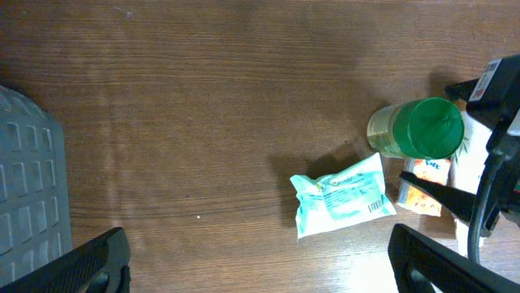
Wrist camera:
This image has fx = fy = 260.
Figure out whether the green round container or the grey crate is nearer the camera.

the grey crate

Width across the green round container, please.

60 mm wide.

